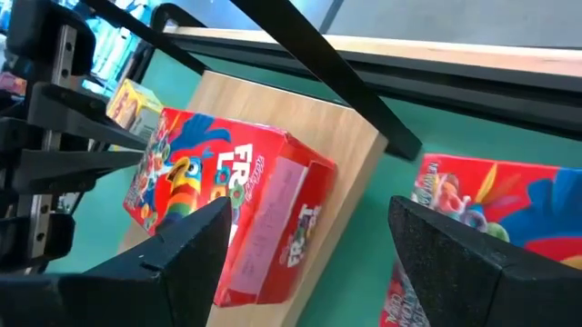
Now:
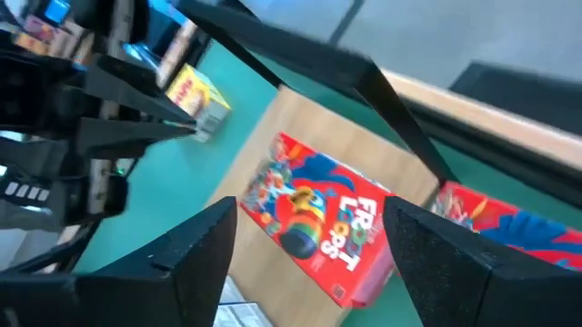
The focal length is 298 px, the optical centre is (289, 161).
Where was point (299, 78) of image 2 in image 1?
[234, 65]
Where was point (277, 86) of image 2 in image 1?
[202, 73]
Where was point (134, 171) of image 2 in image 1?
[78, 206]
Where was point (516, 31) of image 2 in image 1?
[482, 25]
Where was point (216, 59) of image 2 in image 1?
[157, 69]
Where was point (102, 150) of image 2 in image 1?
moved
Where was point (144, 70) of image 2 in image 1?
moved
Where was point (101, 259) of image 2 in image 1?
hidden
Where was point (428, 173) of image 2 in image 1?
[365, 120]
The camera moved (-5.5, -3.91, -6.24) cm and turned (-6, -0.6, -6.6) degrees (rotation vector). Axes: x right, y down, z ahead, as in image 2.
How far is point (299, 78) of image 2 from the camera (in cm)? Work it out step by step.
Same point in image 1: (234, 65)
Lens distortion: small
With the camera's turn undone = (234, 65) rotated by (6, 0.6, 6.6) degrees = (249, 24)
Shift in y = 24 - 78 = -54 px
Pixels from centre = 24 - 161 = -137 px
Depth = (focal length × move down - pixels from centre × move ahead) / shift = (298 × (-3.91) - (-137) × (-6.24)) / (-54) = (-1165.18 - 854.88) / (-54) = -2020.06 / (-54) = 37.4 cm
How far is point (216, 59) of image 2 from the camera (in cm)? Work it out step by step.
Same point in image 1: (157, 69)
Lens distortion: small
With the camera's turn undone = (157, 69) rotated by (6, 0.6, 6.6) degrees = (169, 19)
Shift in x = 169 - 216 = -47 px
Pixels from centre = 169 - 289 = -120 px
Depth = (focal length × move right - pixels from centre × move ahead) / shift = (298 × (-5.5) - (-120) × (-6.24)) / (-47) = (-1639 - 748.8) / (-47) = -2387.8 / (-47) = 50.8 cm
